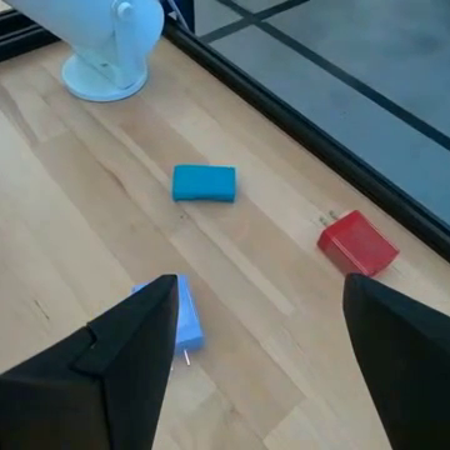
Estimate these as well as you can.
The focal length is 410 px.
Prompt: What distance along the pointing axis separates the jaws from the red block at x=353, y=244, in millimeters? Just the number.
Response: 236

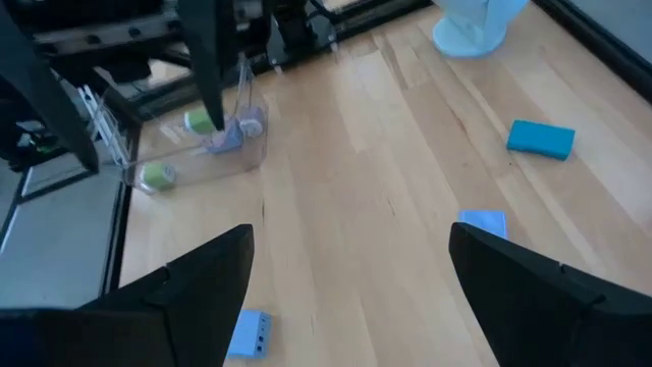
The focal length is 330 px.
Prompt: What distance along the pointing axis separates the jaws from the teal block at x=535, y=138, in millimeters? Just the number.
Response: 277

